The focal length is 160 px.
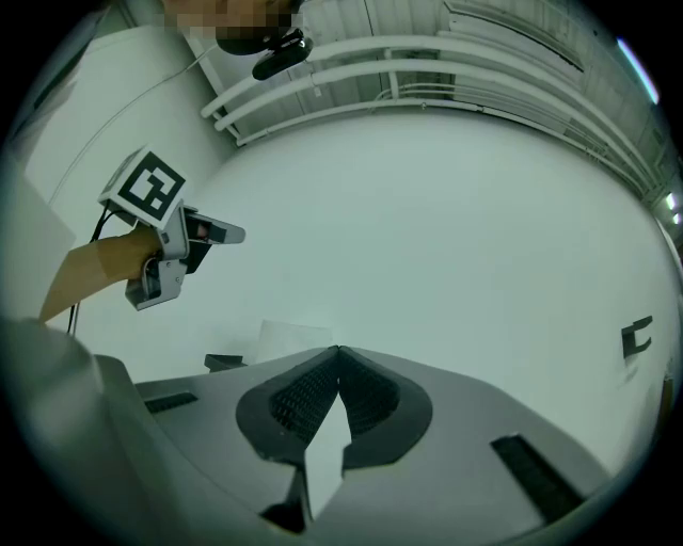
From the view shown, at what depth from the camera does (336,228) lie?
0.389 metres

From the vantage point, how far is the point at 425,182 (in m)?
0.410

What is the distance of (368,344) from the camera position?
25.7 centimetres

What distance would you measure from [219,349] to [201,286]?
0.757ft

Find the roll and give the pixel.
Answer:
[289,339]

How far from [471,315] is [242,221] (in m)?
0.685

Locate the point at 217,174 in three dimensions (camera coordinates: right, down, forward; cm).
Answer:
(-91.5, -70.8, 89.5)

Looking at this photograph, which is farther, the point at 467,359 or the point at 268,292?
the point at 268,292

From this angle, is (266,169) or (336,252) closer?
(336,252)

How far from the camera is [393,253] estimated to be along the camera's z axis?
1.074 feet

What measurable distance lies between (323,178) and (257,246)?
12.53 inches

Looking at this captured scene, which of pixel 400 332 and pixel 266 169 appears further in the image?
pixel 266 169

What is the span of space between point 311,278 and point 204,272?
395mm

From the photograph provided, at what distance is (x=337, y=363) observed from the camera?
0.101 meters

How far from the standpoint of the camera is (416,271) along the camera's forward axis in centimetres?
29.8

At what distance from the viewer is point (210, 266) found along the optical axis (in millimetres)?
438

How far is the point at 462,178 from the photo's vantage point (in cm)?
39.5

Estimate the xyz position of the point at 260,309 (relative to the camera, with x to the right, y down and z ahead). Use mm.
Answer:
(-181, 85, 329)
